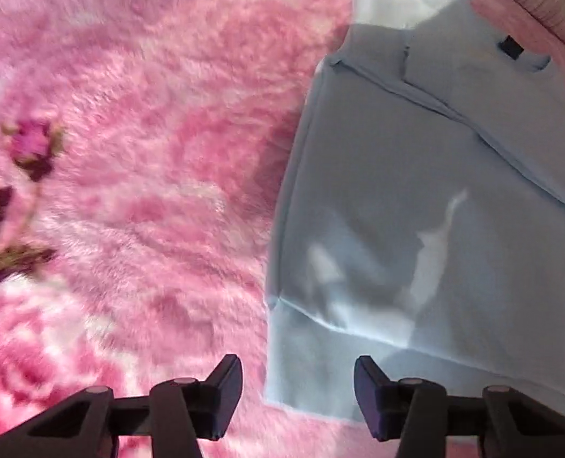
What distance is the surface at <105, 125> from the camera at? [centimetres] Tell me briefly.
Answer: Roughly 23.5 centimetres.
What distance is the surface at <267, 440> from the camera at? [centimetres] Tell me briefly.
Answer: Roughly 19.5 centimetres.
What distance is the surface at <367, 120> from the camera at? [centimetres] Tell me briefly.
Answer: Roughly 29.6 centimetres.
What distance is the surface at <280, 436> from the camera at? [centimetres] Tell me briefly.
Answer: Roughly 19.8 centimetres.
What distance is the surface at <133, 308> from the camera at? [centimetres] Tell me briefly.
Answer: Roughly 20.0 centimetres.
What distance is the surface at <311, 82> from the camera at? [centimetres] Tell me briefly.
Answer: Roughly 30.6 centimetres.
